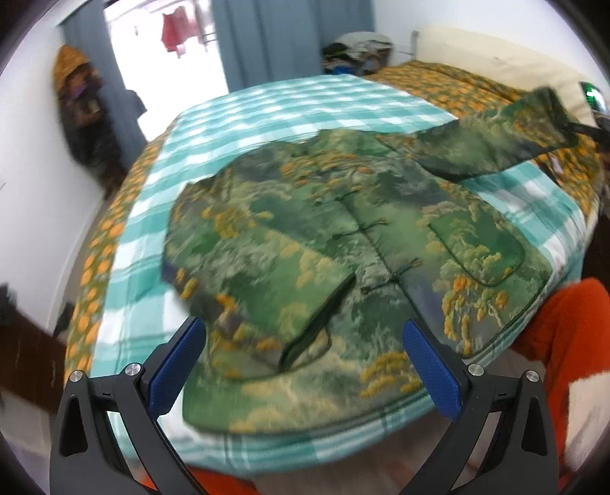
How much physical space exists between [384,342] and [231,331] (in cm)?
16.3

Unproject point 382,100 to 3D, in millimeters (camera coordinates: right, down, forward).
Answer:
(375, -727, 897)

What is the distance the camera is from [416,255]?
280mm

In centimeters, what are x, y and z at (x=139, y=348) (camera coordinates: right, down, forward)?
(-25.0, 14.7, 26.9)

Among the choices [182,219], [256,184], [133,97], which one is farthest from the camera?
[133,97]

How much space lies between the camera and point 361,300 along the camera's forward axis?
25.4cm

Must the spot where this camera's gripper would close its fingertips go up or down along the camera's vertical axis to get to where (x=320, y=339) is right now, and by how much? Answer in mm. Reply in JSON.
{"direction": "down", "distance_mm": 56}

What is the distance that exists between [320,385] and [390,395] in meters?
0.069

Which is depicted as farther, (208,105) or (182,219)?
(208,105)

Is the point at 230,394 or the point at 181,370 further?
the point at 230,394

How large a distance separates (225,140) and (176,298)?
59.7cm

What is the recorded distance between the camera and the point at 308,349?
22.7 cm

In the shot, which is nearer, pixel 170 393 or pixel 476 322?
pixel 170 393

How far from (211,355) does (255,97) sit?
1367 millimetres

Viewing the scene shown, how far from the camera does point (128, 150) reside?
1820 millimetres

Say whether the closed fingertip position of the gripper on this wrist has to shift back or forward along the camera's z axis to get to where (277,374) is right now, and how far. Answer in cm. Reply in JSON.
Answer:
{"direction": "forward", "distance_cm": 8.1}

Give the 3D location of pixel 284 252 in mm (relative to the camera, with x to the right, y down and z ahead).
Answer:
(-24, 0, 299)

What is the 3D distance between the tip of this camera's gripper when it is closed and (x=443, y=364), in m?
0.080

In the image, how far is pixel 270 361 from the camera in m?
0.217

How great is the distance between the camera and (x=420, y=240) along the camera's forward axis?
30.1 centimetres

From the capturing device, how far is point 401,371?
0.625 feet

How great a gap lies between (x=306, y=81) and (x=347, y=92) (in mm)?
465

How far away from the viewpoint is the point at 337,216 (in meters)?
0.361

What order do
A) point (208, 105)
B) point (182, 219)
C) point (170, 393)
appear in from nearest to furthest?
point (170, 393) → point (182, 219) → point (208, 105)

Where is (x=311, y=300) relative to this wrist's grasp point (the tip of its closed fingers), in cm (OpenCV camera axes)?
(0.9, 1.6, 11.7)

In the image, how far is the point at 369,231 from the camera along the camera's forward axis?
32.5 cm

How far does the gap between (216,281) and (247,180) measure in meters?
0.263
